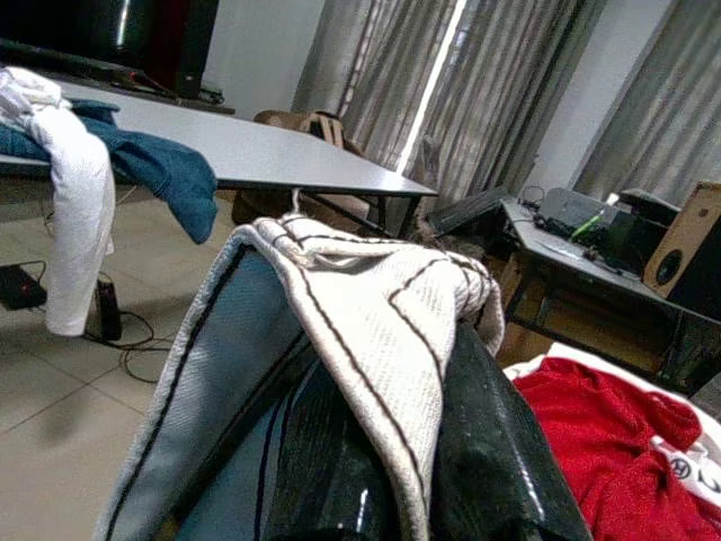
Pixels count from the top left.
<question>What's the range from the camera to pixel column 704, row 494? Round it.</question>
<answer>Approximately 15 inches.</answer>
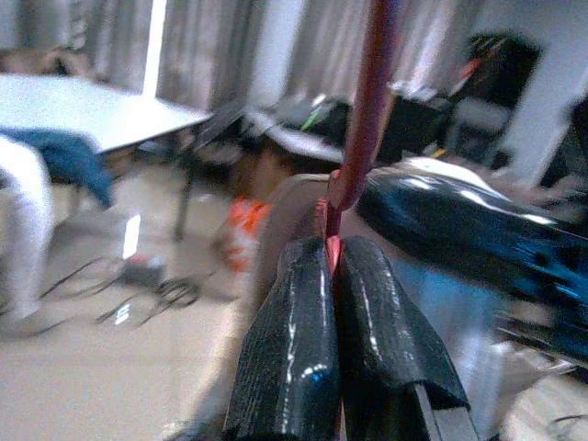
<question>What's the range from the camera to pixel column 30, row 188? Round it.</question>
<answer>Approximately 25 inches.</answer>
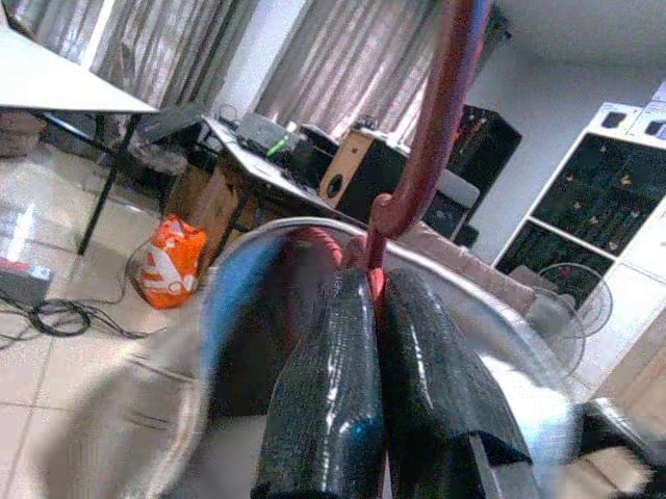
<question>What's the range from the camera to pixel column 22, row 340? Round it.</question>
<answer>Approximately 46 inches.</answer>
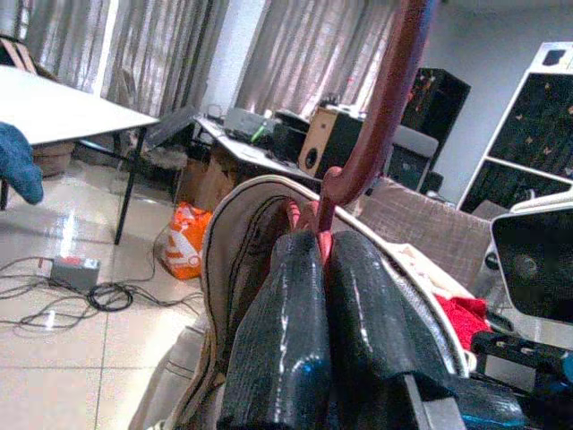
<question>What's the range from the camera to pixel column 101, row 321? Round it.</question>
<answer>Approximately 51 inches.</answer>
